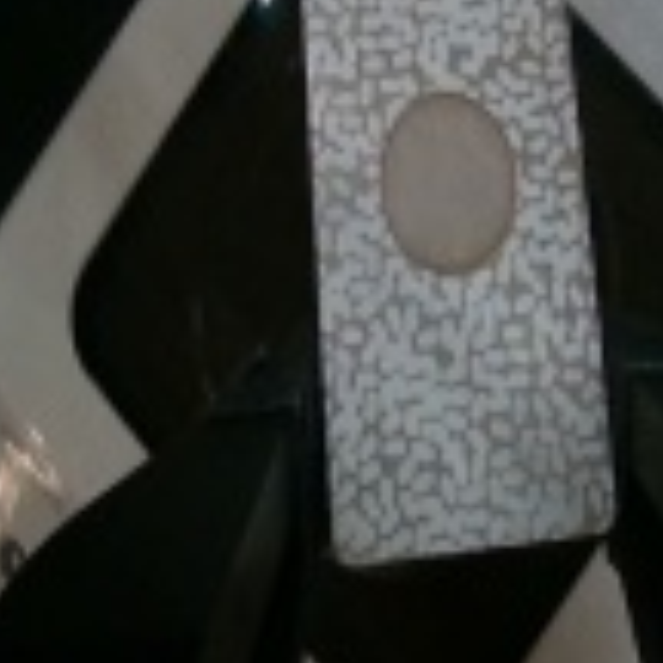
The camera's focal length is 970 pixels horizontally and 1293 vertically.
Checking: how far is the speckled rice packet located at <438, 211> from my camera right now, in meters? ~0.122 m
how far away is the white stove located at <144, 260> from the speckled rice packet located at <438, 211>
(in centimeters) ~12.7 cm
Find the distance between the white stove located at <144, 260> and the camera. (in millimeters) ~236 mm
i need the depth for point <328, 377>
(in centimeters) ~12.1 cm
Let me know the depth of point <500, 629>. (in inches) ~8.6 in
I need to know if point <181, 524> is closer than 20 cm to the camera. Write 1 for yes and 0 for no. 1
